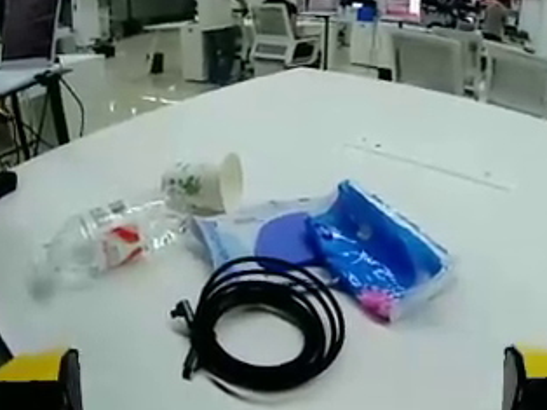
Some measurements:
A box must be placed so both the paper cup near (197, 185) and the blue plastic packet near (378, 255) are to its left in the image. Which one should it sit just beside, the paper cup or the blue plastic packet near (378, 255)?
the blue plastic packet
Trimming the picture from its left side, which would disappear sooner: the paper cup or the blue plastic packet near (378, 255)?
the paper cup
